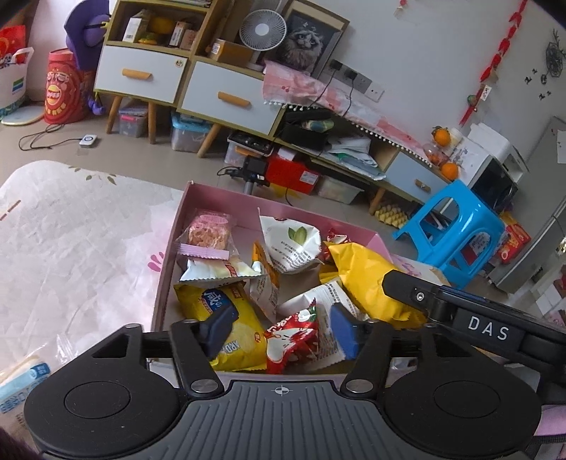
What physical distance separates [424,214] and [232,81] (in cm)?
102.1

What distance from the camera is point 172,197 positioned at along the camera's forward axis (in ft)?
0.981

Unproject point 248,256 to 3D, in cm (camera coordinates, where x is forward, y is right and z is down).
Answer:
(28.0, -3.7, 1.2)

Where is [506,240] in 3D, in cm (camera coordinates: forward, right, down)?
(130.4, 150.2, -2.9)

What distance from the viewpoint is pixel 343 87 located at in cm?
107.1

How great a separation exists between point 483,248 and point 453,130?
31.47 inches

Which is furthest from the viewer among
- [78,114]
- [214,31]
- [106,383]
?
[78,114]

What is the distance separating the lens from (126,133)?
35.89 inches

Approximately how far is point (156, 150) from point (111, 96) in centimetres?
34.0

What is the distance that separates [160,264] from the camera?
0.227 m

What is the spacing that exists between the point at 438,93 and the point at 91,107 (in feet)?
5.644

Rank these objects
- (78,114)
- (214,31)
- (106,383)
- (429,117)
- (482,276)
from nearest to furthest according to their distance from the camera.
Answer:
1. (106,383)
2. (214,31)
3. (78,114)
4. (429,117)
5. (482,276)

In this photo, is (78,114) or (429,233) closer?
(78,114)

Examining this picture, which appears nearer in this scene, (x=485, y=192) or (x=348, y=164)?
(x=348, y=164)

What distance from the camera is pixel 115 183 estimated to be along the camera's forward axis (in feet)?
0.882

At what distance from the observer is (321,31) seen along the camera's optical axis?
870 mm

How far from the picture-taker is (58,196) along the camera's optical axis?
0.214m

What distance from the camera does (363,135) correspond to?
109.4 cm

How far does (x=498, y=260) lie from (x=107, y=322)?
214.9cm

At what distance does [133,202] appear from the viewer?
0.265m

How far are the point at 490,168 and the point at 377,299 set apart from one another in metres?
1.438

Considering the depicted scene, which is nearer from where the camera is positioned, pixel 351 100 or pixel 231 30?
pixel 231 30

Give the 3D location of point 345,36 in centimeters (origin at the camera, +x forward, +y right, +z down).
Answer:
(90.6, 28.5, -95.7)
